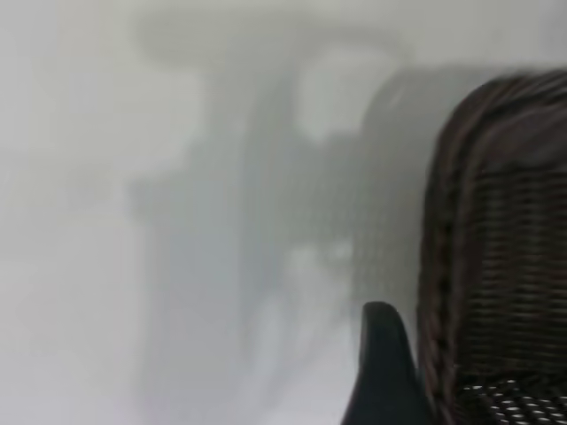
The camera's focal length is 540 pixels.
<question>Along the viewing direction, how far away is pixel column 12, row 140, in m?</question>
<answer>Roughly 0.300 meters from the viewpoint.</answer>
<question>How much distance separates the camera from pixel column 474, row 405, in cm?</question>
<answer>The depth is 32.0 centimeters.</answer>
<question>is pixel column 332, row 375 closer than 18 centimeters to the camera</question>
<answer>No</answer>
